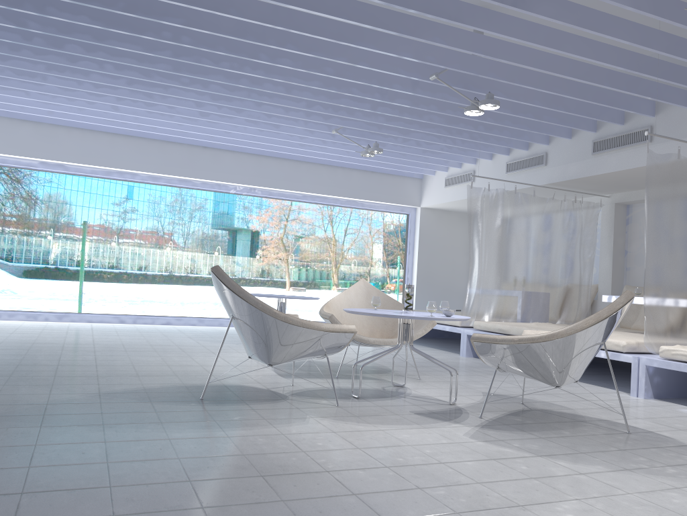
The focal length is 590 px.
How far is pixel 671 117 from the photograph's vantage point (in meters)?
5.46

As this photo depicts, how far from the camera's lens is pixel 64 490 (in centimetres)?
185

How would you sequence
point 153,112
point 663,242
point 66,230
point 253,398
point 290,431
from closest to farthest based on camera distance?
point 290,431 < point 253,398 < point 663,242 < point 153,112 < point 66,230

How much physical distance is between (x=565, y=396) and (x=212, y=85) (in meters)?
4.14

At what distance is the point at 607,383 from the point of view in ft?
16.4

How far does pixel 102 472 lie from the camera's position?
203 cm

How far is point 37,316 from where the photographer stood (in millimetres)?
7415

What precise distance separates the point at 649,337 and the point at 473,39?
2.55 meters

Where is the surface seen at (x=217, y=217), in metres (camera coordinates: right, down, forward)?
(-2.12, -0.68, 9.96)

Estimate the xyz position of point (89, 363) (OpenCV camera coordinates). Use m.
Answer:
(-1.87, 0.77, 4.38)

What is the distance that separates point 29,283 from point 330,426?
24.7 feet

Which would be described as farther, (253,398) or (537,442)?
(253,398)

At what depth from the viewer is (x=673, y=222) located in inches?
180

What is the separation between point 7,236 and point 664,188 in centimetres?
849

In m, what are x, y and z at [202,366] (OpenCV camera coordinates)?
(-1.08, 0.83, 4.56)

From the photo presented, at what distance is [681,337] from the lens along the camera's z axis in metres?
4.63

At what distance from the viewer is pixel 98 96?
20.6ft

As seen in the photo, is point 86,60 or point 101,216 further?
point 101,216

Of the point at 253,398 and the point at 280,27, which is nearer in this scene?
the point at 253,398

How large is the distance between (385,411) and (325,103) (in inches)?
149

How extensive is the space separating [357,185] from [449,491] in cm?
723

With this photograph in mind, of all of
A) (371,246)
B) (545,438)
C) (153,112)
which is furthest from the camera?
(371,246)

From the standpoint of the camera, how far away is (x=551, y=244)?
22.6 ft
